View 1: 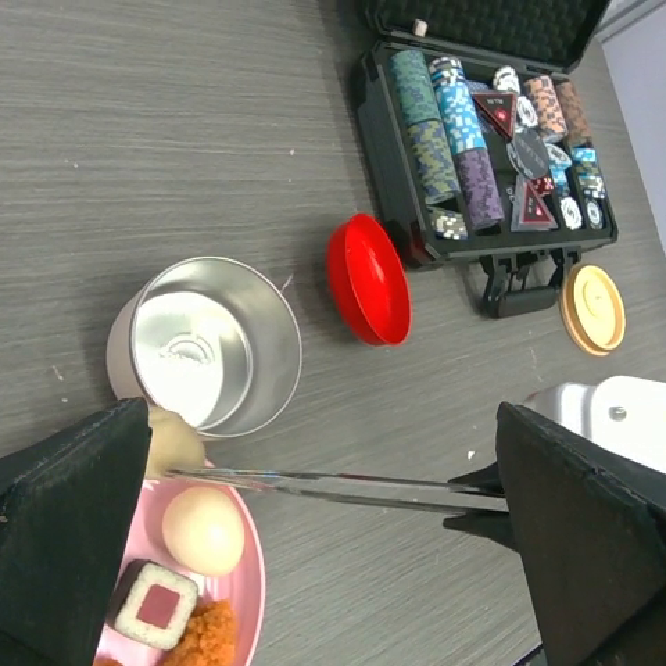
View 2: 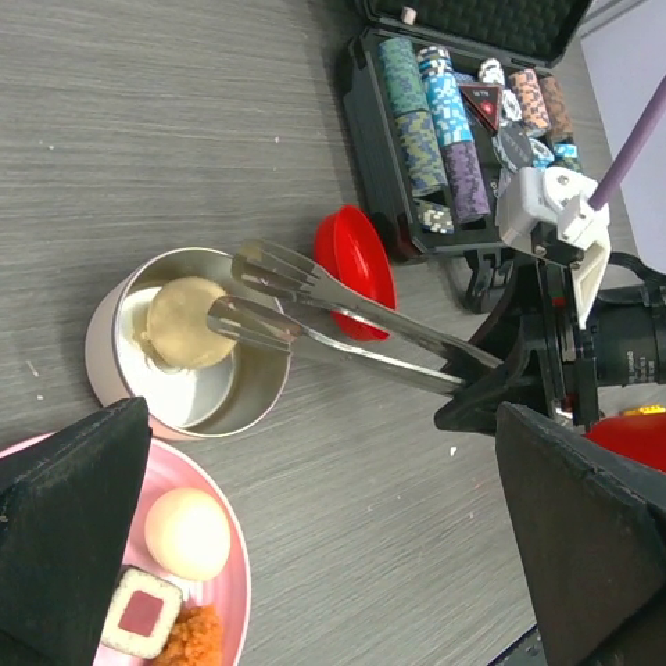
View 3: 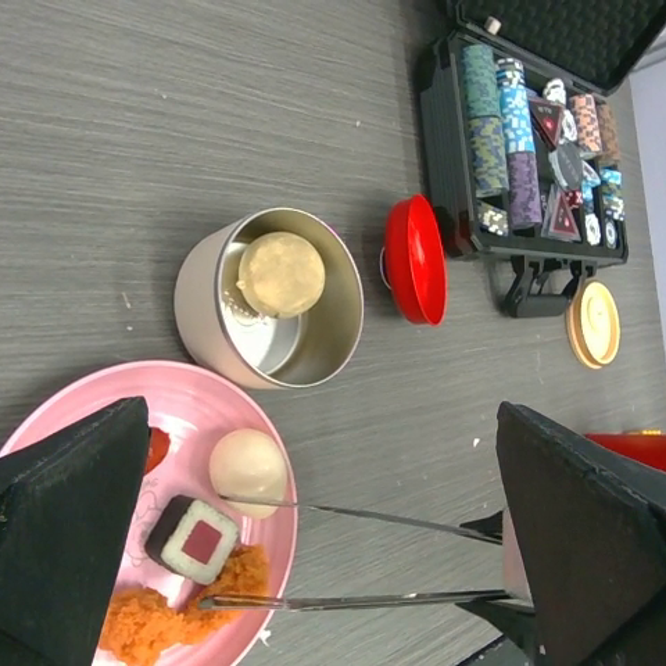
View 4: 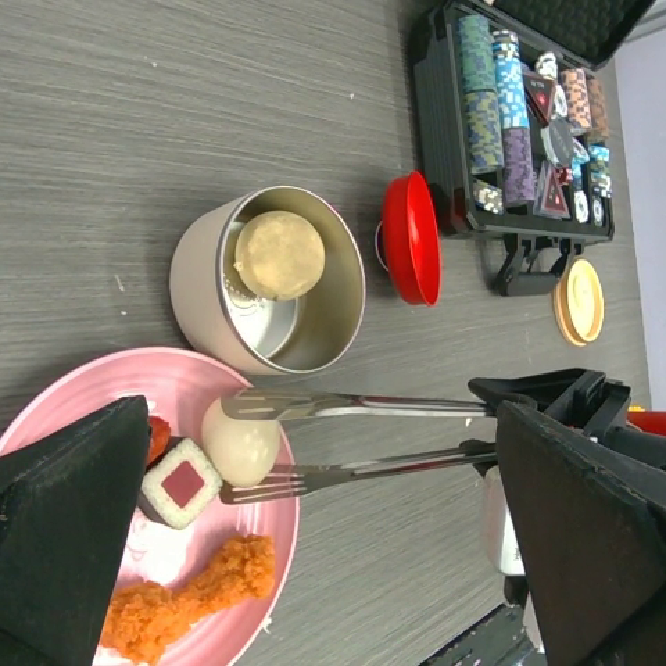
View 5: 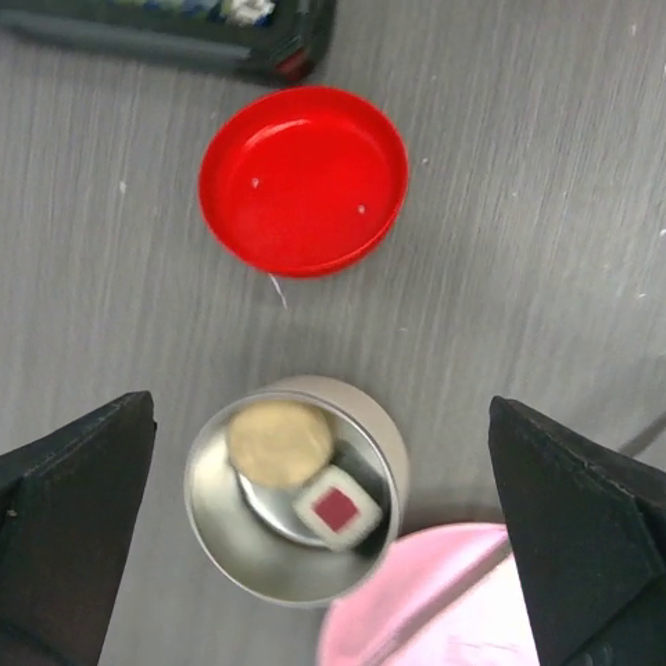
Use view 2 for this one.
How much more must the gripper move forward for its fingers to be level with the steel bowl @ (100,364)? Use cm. 12.6 cm along the approach axis.
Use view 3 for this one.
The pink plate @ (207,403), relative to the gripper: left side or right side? Left.
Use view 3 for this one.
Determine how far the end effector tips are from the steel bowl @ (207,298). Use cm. That's about 21.9 cm.
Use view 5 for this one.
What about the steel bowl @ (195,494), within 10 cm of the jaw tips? No
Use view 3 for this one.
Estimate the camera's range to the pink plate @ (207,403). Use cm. The pink plate @ (207,403) sits about 38.4 cm away.
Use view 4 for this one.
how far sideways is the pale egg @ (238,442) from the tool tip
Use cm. Probably 5.1 cm left.
